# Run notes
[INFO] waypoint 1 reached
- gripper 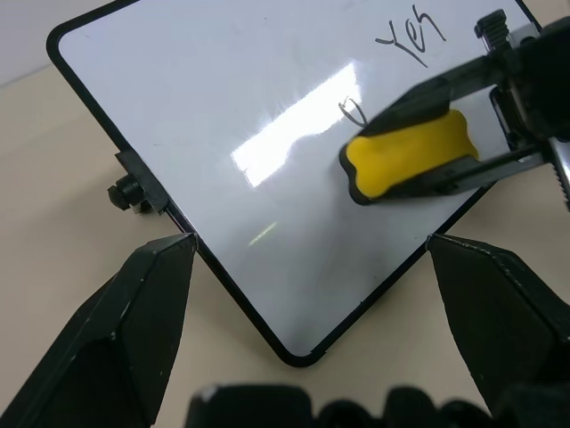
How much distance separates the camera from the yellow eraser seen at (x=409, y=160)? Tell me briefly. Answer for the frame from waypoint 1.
About 17.5 centimetres.
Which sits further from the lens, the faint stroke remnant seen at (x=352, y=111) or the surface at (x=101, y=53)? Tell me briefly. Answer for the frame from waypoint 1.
The faint stroke remnant seen at (x=352, y=111) is the more distant one.
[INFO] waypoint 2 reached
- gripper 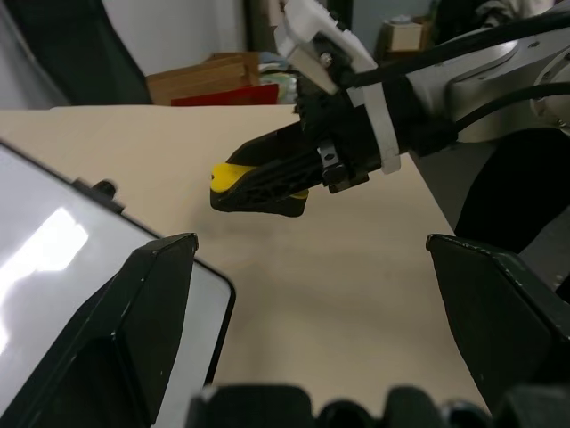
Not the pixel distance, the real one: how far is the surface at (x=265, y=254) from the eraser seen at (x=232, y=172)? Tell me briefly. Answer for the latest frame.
About 9.0 centimetres.
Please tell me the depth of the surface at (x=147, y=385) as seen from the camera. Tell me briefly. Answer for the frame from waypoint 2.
About 6.7 centimetres from the camera.
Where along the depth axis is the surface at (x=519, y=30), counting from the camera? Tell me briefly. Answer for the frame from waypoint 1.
15.9 centimetres, roughly.
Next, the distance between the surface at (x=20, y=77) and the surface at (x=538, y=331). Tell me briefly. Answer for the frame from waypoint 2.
They're about 116.7 centimetres apart.
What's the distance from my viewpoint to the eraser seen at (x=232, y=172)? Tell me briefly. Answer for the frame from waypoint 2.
Depth: 23.8 centimetres.
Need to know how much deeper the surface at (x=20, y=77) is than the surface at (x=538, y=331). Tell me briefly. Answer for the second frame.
Looks like 83.2 centimetres.
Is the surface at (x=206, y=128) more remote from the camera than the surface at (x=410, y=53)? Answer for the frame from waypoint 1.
No.
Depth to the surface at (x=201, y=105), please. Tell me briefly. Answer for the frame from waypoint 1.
Somewhere near 15.8 centimetres.
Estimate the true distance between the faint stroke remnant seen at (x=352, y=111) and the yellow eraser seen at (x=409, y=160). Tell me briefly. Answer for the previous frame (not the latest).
Looks like 3.9 centimetres.
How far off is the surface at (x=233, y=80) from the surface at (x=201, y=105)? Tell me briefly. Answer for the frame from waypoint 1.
approx 2.1 centimetres
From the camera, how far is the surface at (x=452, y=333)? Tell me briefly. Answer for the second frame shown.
That's 9.1 centimetres.
